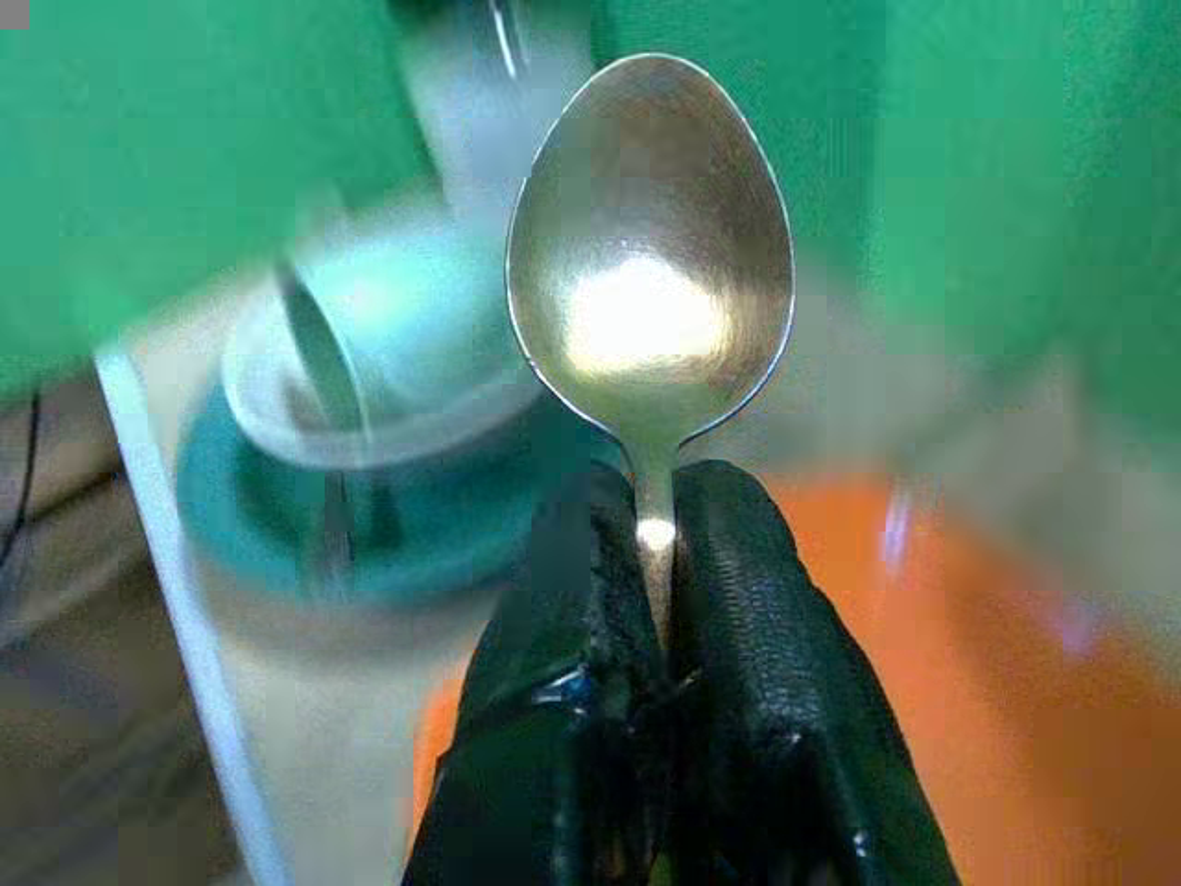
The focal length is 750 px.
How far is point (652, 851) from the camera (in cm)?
6.3
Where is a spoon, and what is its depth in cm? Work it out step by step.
Location: (650, 275)
Endpoints: (558, 394), (792, 284)
Span in the image = √((792 - 558)² + (394 - 284)²) = 259 px
Real span ≈ 4.1 cm
Depth = focal length · real span / span in the image = 750 · 4.1 / 259 = 11.9 cm
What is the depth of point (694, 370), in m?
0.118
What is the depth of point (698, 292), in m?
0.118
